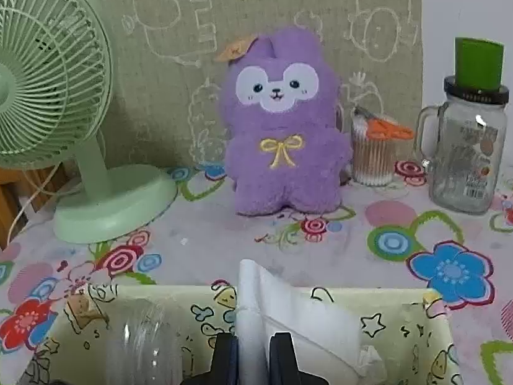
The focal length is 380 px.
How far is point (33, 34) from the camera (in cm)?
24.6
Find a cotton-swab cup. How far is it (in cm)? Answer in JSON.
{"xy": [373, 152], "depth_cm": 41.6}
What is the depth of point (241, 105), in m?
0.39
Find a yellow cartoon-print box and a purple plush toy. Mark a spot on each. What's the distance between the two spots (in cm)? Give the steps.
Yellow cartoon-print box: pixel (431, 356), depth ≈ 14.9 cm
Purple plush toy: pixel (285, 121), depth ≈ 37.5 cm
Gap in the image plane ≈ 18.3 cm
Depth gap = 37.5 − 14.9 = 22.6 cm
Total distance = √(gap in the image plane² + depth gap²) = √(18.3² + 22.6²) = 29.1 cm
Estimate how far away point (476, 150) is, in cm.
32.7
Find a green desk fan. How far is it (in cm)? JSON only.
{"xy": [19, 97], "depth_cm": 27.5}
